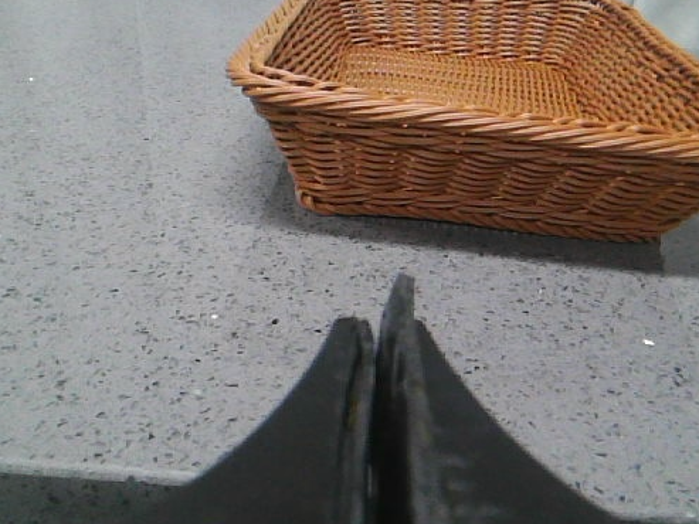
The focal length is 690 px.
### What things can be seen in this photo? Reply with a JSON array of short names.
["wicker basket", "speckled grey countertop", "black gripper"]

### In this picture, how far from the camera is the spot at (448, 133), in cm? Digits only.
26.5

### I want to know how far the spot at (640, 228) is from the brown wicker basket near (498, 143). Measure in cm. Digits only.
9.2

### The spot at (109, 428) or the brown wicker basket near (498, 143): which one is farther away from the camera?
brown wicker basket near (498, 143)

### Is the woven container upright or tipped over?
Upright

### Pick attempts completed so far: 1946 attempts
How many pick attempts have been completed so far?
So far, 1946 pick attempts have been completed.

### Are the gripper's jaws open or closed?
They look closed

